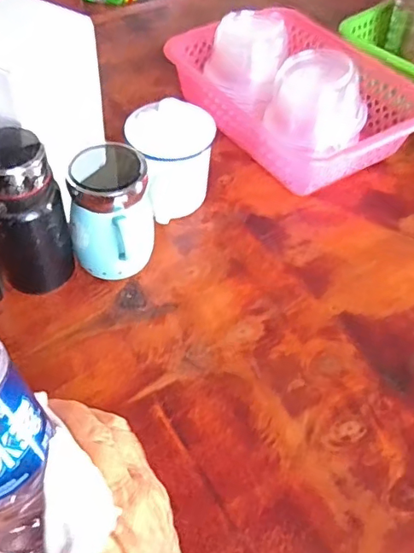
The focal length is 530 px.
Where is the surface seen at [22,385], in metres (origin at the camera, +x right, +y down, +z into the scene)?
(-0.090, 0.053, 0.251)

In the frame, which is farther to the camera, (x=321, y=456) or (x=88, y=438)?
(x=321, y=456)

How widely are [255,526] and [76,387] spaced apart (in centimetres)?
19.3

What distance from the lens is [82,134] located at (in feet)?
1.78

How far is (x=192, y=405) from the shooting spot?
469 millimetres

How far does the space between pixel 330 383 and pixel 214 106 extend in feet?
1.25

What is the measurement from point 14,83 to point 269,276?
0.31 meters

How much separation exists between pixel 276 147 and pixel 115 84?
302mm

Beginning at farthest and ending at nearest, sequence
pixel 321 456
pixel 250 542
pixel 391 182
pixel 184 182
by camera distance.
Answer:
1. pixel 391 182
2. pixel 184 182
3. pixel 321 456
4. pixel 250 542

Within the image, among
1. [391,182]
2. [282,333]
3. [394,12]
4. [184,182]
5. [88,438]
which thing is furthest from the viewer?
[394,12]

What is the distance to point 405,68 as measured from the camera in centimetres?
71.9

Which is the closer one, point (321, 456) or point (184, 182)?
point (321, 456)

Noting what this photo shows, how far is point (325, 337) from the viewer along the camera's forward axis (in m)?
0.52

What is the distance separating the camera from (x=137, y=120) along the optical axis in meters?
0.57

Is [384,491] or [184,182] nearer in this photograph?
[384,491]

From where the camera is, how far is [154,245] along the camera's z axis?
56.2 cm

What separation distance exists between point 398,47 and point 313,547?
2.198 ft

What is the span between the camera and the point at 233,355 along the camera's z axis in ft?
1.65

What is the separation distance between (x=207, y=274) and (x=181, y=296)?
0.04 m

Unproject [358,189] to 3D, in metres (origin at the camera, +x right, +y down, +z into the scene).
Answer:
(0.180, -0.104, 0.658)

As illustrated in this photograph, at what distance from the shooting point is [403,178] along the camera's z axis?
0.68 m

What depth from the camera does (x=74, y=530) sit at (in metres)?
0.25

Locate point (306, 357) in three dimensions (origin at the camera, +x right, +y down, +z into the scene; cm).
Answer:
(9.3, 7.7, 50.7)
